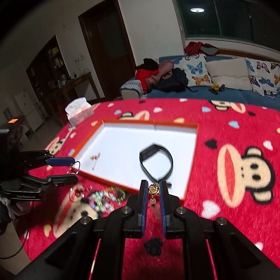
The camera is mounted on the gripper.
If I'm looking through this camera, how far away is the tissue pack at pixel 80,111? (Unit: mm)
531 mm.
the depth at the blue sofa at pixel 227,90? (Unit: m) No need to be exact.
1.17 m.
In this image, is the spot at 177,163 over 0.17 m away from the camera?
Yes.
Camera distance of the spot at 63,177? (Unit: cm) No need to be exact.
18 cm.
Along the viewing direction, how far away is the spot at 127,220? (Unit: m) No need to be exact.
0.07 m.
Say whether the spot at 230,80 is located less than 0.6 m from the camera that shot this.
No.
